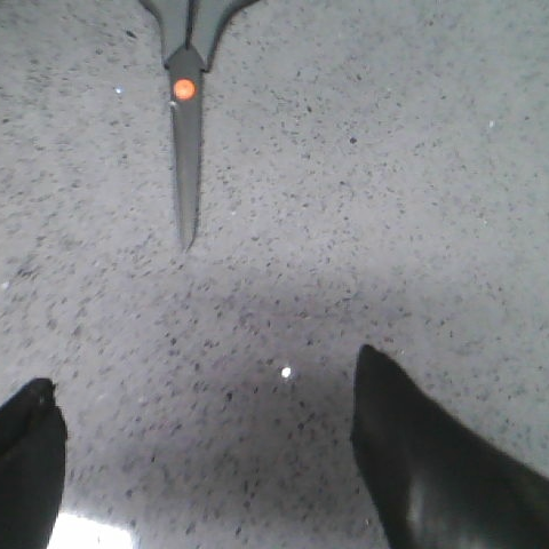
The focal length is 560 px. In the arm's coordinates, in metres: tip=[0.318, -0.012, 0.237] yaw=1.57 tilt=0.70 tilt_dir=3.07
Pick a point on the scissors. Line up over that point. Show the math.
Scissors: at (190, 23)
Going straight down, the gripper lands at: (199, 440)
Gap right in the picture ≈ -0.001 m
Gap up in the picture ≈ 0.202 m
Picture right, in the arm's axes = (cos(yaw), sin(yaw)) = (cos(1.57), sin(1.57)) = (0.001, 1.000)
Picture up, in the arm's axes = (-sin(yaw), cos(yaw)) = (-1.000, 0.001)
Move = gap right · picture right + gap up · picture up = -0.001 · (0.001, 1.000) + 0.202 · (-1.000, 0.001) = (-0.202, -0.001) m
New position = tip + move = (0.318, -0.012) + (-0.202, -0.001) = (0.116, -0.013) m
Length of the move = √((-0.202)² + (-0.001)²) = 0.202 m
Lined up already (within 0.02 m)? 0.202 ≥ 0.02, so no
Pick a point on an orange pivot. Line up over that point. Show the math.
Orange pivot: at (185, 88)
Going straight down, the gripper lands at: (199, 440)
Gap right in the picture ≈ -0.004 m
Gap up in the picture ≈ 0.163 m
Picture right, in the arm's axes = (cos(yaw), sin(yaw)) = (cos(1.57), sin(1.57)) = (0.001, 1.000)
Picture up, in the arm's axes = (-sin(yaw), cos(yaw)) = (-1.000, 0.001)
Move = gap right · picture right + gap up · picture up = -0.004 · (0.001, 1.000) + 0.163 · (-1.000, 0.001) = (-0.163, -0.004) m
New position = tip + move = (0.318, -0.012) + (-0.163, -0.004) = (0.155, -0.016) m
Length of the move = √((-0.163)² + (-0.004)²) = 0.163 m
Lined up already (within 0.02 m)? 0.163 ≥ 0.02, so no
